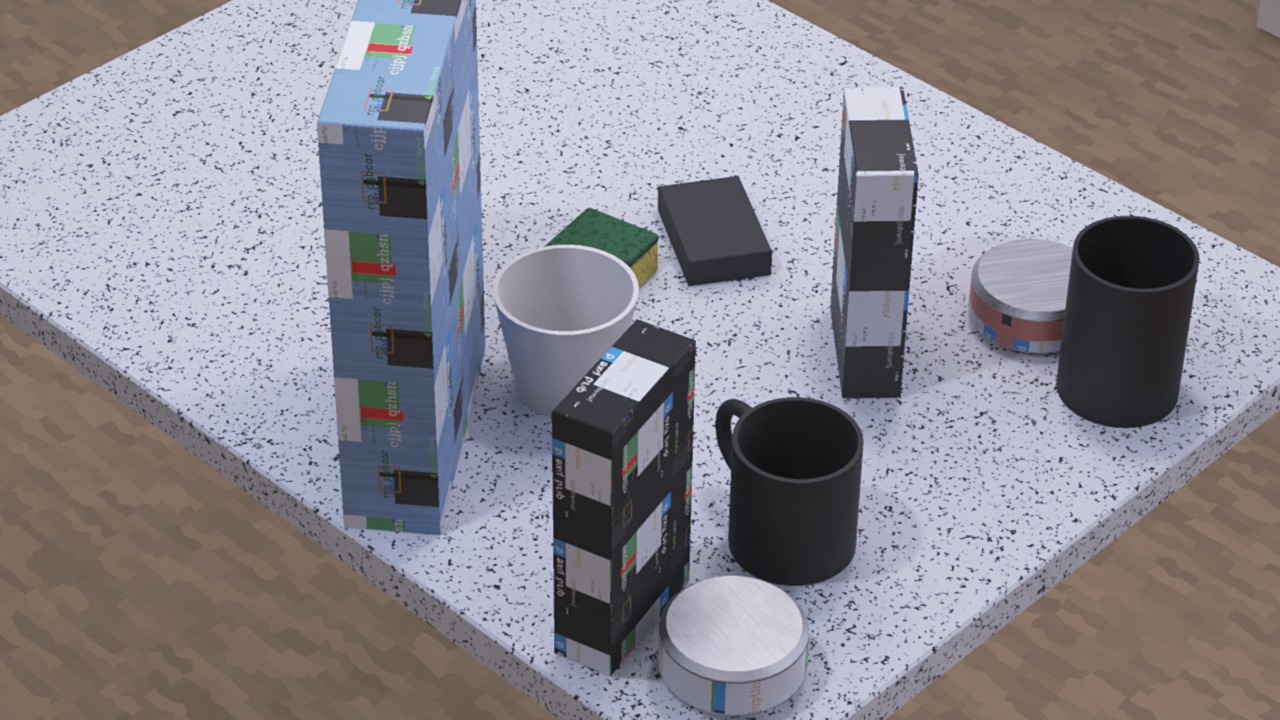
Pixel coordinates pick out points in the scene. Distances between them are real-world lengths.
<question>I'd like to know the distance between the point at 704,627 and the point at 312,167. Reply in plain English.</question>
<answer>Roughly 55 centimetres in a straight line.</answer>
<question>Which is further off, the can seen at 1021,294 or the point at 30,396? Reply in plain English.</question>
<answer>The point at 30,396, it's more distant.</answer>
<question>distance from camera to the box seen at 622,495? Reply in plain English.</question>
<answer>170 centimetres, roughly.</answer>
<question>Any idea how far the box seen at 622,495 is from the mug seen at 786,511? Reply in plain English.</question>
<answer>~14 centimetres</answer>
<question>What depth would a depth sensor at the camera report for the point at 857,439? Reply in plain English.</question>
<answer>182 centimetres.</answer>
<question>From this vantage point, how far off is the point at 299,540? Reply in plain English.</question>
<answer>Roughly 301 centimetres from the viewpoint.</answer>
